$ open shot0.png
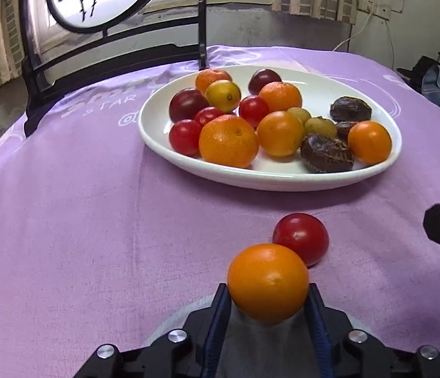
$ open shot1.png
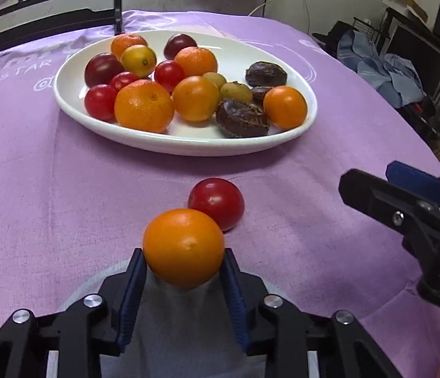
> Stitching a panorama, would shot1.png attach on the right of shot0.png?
yes
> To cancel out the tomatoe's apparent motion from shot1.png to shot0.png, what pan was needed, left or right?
right
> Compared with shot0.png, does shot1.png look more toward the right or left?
right
